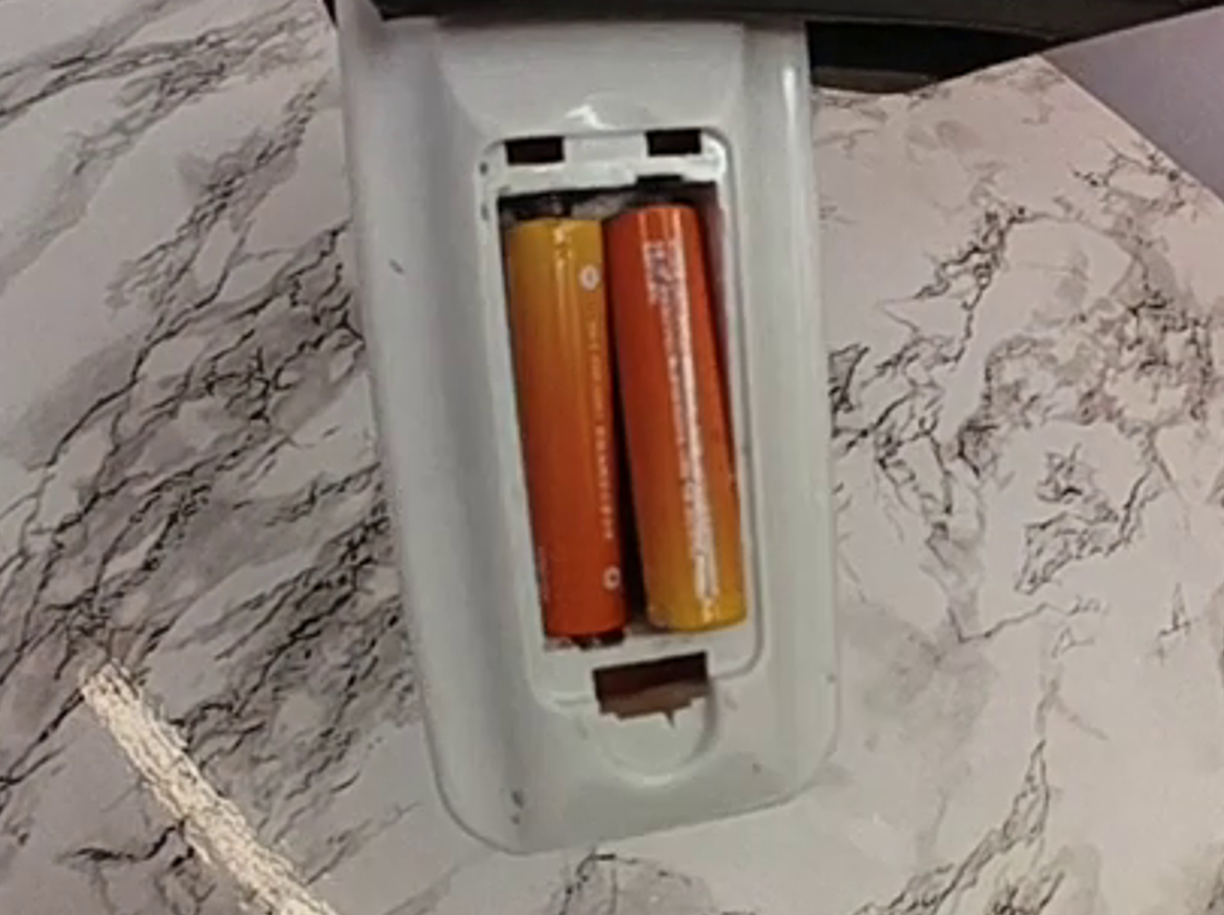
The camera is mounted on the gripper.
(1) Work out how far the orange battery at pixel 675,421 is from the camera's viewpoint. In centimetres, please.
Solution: About 9.9 cm from the camera.
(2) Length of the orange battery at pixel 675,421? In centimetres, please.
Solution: Around 4.2 cm long.
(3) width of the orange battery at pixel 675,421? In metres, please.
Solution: Just about 0.010 m.
